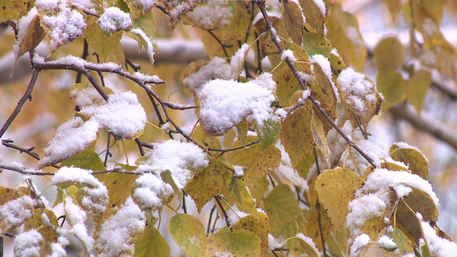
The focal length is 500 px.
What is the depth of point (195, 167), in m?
0.379
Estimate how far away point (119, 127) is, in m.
0.365
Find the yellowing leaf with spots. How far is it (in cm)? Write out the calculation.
Location: (297, 131)
Edges: (295, 165), (299, 91)
Size in the image = √((299 − 295)² + (165 − 91)²) = 74 px
True size ≈ 6.2 cm
Depth = focal length × true size / size in the image = 500 × 6.2 / 74 = 41.9 cm
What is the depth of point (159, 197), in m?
0.330
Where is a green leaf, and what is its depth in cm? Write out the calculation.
Location: (233, 244)
Edges: (207, 244), (260, 243)
Size in the image = √((260 − 207)² + (244 − 243)²) = 53 px
True size ≈ 4.1 cm
Depth = focal length × true size / size in the image = 500 × 4.1 / 53 = 38.7 cm
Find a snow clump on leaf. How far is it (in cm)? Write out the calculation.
Location: (235, 103)
Edges: (200, 114), (275, 89)
Size in the image = √((275 − 200)² + (114 − 89)²) = 79 px
True size ≈ 5.8 cm
Depth = focal length × true size / size in the image = 500 × 5.8 / 79 = 36.7 cm
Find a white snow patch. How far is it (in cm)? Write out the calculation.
Location: (69, 140)
Edges: (38, 164), (95, 121)
Size in the image = √((95 − 38)² + (164 − 121)²) = 71 px
True size ≈ 5.3 cm
Depth = focal length × true size / size in the image = 500 × 5.3 / 71 = 37.3 cm
